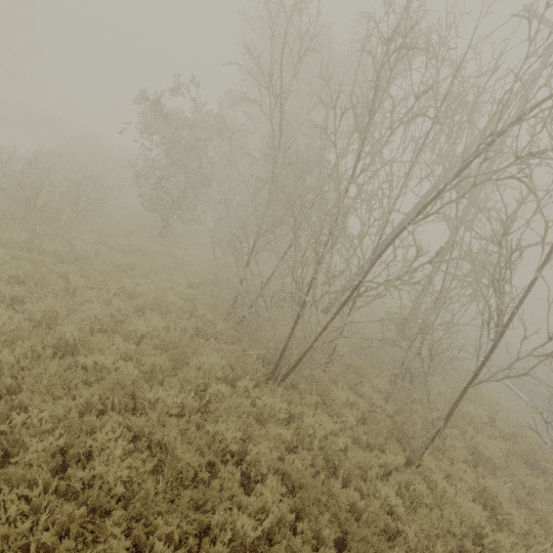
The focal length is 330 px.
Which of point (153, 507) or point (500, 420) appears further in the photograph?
point (500, 420)

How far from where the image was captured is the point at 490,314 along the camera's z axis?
631 centimetres

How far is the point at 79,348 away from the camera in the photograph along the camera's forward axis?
6.67 m

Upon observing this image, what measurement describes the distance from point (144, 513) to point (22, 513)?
4.44 ft

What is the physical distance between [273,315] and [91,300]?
5.01 m

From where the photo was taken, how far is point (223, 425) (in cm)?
543

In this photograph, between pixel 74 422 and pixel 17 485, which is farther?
pixel 74 422

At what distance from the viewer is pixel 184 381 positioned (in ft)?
21.6

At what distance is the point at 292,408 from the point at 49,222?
10603 mm

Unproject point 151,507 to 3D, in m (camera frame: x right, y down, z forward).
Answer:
(-1.62, 3.01, 4.23)

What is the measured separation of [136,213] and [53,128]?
74.7ft

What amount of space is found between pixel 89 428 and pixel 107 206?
1252 centimetres

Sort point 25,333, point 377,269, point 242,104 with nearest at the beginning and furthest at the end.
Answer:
point 25,333 → point 242,104 → point 377,269

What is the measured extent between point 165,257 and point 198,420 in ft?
25.8

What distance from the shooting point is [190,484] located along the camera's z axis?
4746 millimetres

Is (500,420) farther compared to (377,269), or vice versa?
(377,269)

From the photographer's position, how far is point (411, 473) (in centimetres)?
625

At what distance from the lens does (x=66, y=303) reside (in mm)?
7662

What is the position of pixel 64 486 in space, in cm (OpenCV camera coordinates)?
(-263, 262, 411)

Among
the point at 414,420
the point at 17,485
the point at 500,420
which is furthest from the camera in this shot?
the point at 500,420

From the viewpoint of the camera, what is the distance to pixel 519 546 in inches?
205

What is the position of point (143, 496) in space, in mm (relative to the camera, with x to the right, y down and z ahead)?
(-1706, 2849, 4219)

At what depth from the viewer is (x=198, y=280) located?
11.7 meters
